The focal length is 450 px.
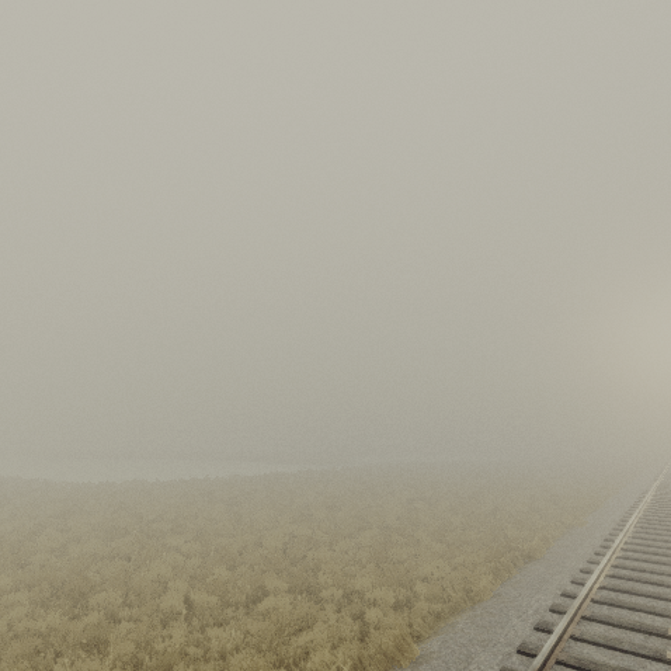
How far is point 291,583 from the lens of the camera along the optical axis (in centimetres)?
1085

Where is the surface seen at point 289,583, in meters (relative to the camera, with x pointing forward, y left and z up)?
(10.84, 1.13, -6.01)

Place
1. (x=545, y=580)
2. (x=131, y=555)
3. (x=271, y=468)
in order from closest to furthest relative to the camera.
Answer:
(x=545, y=580) → (x=131, y=555) → (x=271, y=468)

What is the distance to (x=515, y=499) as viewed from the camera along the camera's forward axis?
998 inches

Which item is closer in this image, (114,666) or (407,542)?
(114,666)

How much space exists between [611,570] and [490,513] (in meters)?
9.54

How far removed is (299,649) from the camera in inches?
306

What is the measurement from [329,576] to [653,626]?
6406 millimetres

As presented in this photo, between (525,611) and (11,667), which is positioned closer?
(11,667)

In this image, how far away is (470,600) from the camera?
1091 cm

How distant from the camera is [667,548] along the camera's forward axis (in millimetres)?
13966

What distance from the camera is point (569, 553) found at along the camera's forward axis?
13854 millimetres

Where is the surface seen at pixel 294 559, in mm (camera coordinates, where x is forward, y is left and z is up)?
(13485, 1284, -6767)

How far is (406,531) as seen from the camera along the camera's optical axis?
1731 centimetres

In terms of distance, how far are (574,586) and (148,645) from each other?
9.04 m

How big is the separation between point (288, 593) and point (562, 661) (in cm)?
641

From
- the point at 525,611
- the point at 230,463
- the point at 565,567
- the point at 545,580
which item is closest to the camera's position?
the point at 525,611

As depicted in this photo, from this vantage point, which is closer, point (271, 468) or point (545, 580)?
point (545, 580)
